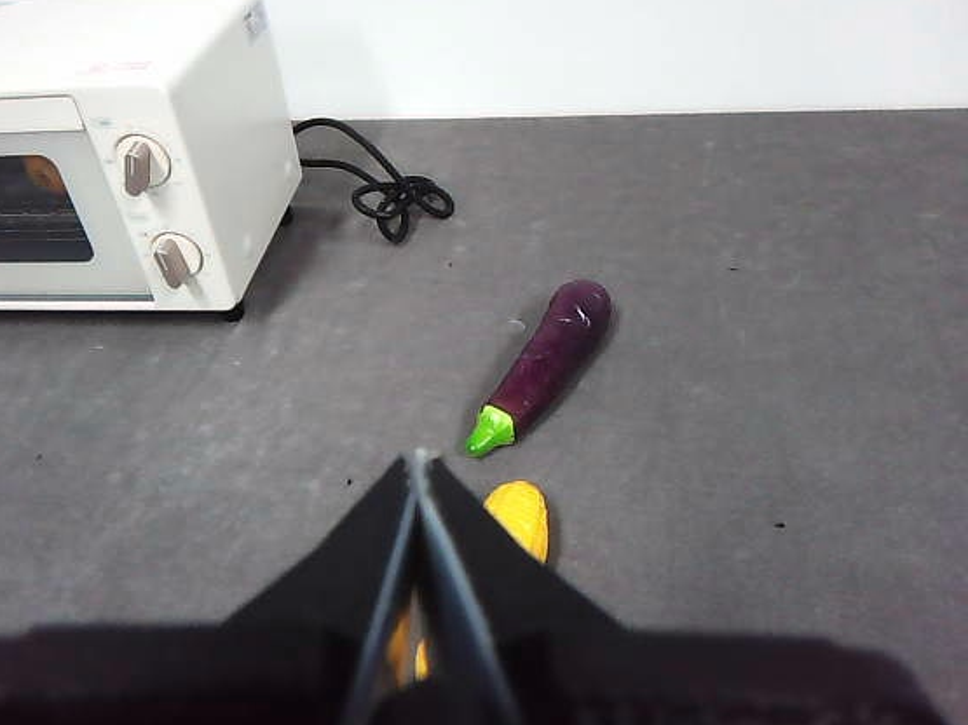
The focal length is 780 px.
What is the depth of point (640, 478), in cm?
46.8
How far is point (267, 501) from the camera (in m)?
0.480
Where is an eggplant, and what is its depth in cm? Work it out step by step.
Position in the image: (571, 330)
Edges: (519, 359), (564, 388)
Span in the image = √((564 - 519)² + (388 - 359)²) = 54 px
True span ≈ 3.7 cm
Depth = focal length · true span / span in the image = 780 · 3.7 / 54 = 53.4 cm
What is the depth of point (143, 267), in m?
0.567
